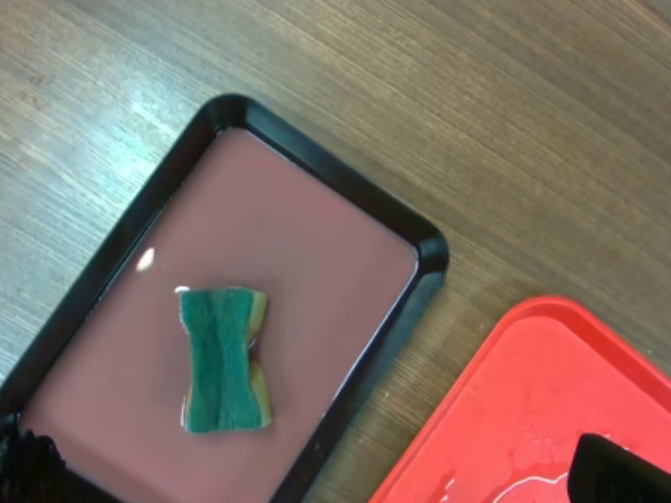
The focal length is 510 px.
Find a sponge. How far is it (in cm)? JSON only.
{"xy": [224, 359], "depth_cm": 32.5}
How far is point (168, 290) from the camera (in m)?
0.343
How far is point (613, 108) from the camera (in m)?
0.396
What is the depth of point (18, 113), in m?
0.341
